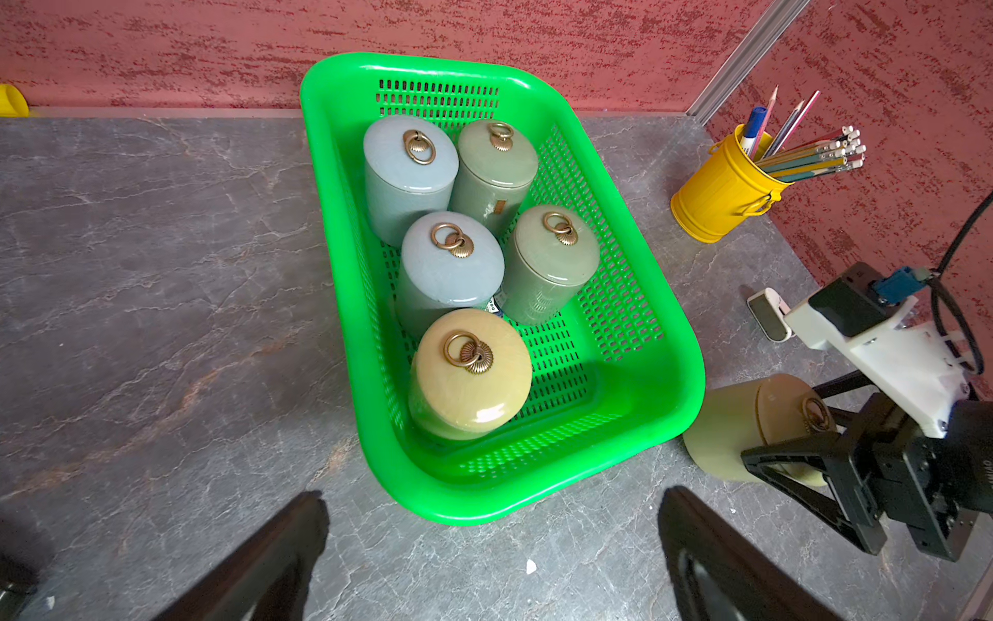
> Would shifting the tea canister at (752, 425) to the left, in the camera's view, reduce its clearance from the tan canister at (469, 376)?
Yes.
> If the tea canister at (752, 425) were spun around to face directly away from the tan canister at (469, 376), which side of the picture would it be facing, left or right?
Right.
